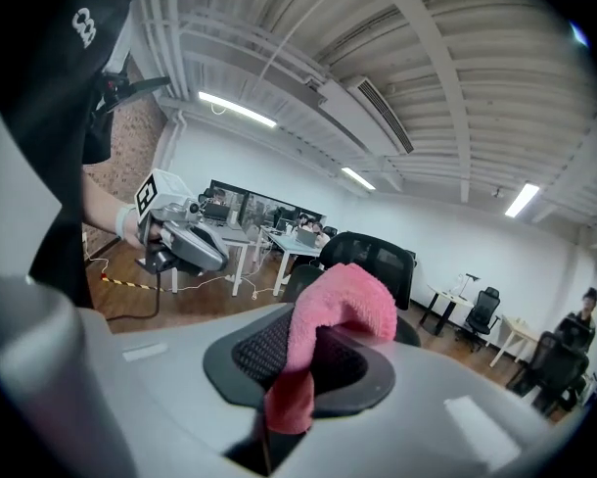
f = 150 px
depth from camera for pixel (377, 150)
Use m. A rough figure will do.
~2.1 m

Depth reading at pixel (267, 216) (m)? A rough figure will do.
~4.1 m

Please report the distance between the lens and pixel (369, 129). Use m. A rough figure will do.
~1.6 m

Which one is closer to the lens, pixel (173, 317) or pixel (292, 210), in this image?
pixel (173, 317)

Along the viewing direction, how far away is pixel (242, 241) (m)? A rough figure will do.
~1.5 m

